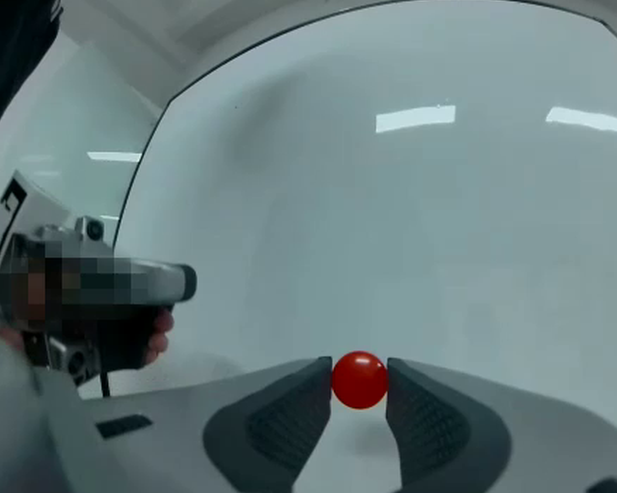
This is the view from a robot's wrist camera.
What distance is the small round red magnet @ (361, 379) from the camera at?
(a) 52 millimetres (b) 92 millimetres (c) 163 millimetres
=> (b) 92 millimetres
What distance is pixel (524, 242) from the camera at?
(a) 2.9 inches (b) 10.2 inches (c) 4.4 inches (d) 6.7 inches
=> (c) 4.4 inches
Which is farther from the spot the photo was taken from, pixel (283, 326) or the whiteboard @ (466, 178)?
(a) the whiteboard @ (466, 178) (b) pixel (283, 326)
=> (b) pixel (283, 326)
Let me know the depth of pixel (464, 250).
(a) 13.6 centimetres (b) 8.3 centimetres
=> (a) 13.6 centimetres
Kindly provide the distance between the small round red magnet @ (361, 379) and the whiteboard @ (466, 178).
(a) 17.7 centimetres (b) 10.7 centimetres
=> (a) 17.7 centimetres
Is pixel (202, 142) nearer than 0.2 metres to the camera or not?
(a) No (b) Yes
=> (a) No
